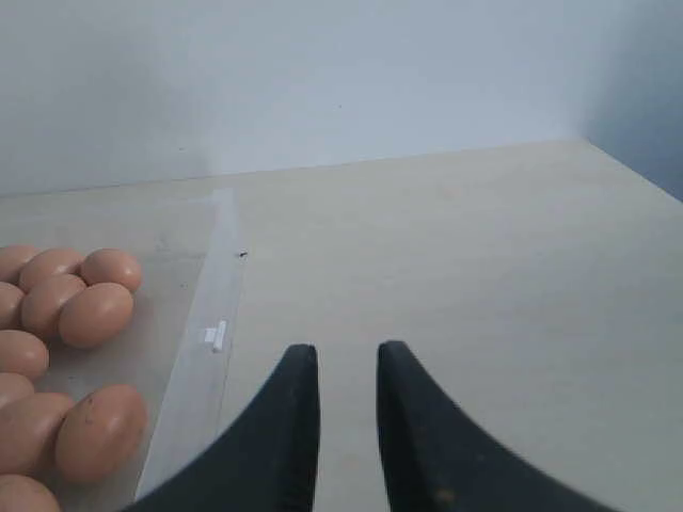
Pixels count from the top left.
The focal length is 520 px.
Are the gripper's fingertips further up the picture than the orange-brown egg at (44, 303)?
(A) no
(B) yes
A
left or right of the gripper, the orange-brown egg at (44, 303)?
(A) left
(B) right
A
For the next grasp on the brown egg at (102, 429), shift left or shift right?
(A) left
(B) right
A
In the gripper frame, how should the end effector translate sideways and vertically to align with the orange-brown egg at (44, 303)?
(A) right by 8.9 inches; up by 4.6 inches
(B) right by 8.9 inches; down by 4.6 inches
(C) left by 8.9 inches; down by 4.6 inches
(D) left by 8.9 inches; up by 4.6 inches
C
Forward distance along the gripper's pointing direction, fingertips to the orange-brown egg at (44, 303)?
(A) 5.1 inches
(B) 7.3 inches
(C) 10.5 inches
C
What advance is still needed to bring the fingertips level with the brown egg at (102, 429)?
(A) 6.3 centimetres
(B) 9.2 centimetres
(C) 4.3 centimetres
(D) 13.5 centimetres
D
